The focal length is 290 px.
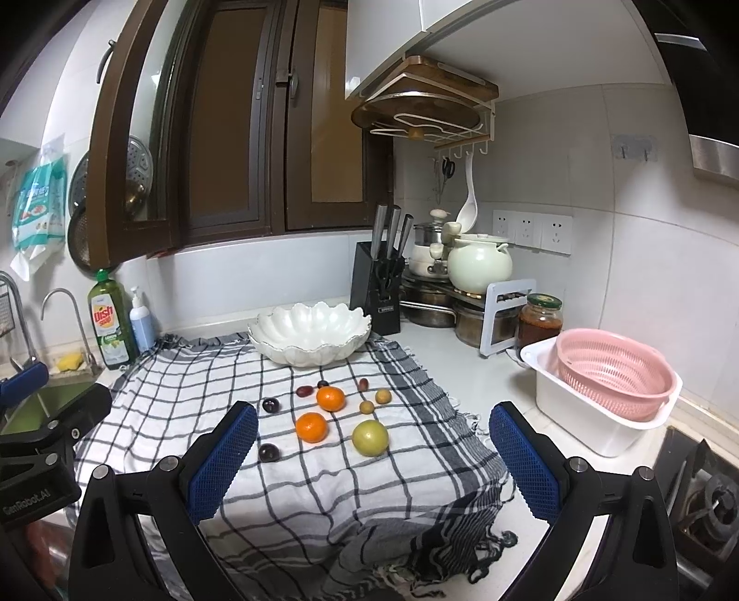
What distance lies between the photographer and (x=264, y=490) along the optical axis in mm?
280

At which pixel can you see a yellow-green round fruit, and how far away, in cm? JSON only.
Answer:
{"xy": [370, 438], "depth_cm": 33.6}

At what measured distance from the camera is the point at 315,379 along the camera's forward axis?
535mm

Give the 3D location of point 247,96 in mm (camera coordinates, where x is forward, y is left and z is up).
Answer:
(644, 408, 713)

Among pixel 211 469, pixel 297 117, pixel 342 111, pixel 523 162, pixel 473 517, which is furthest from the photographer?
pixel 342 111

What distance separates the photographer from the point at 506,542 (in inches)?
8.15

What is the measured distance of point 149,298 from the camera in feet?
1.97

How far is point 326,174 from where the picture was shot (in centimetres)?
78.9

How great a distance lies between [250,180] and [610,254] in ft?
3.22

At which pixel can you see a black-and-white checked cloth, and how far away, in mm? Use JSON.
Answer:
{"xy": [324, 490], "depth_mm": 290}

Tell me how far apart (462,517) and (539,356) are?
31.0cm

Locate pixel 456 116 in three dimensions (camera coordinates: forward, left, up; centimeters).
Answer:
(51.9, -19.1, 46.5)

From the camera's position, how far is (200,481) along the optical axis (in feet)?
0.20

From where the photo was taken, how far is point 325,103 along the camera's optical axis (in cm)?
70.4

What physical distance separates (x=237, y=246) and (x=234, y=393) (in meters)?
0.40

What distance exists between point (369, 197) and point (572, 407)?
80.1 centimetres

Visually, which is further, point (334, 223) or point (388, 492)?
point (334, 223)

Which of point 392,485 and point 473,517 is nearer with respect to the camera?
point 473,517

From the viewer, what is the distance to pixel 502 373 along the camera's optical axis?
0.54m

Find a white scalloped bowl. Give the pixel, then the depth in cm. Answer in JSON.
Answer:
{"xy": [310, 338], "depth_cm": 70.1}
